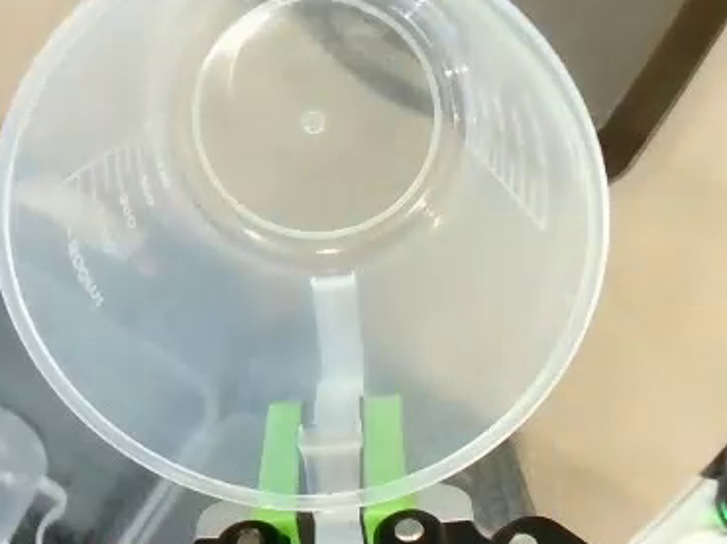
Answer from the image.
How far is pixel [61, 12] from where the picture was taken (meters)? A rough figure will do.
0.38 meters
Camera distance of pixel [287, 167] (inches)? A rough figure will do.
8 inches
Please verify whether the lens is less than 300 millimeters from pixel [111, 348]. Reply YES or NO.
YES
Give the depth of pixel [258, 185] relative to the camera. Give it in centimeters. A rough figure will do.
21 centimeters
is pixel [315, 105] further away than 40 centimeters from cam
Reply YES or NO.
NO
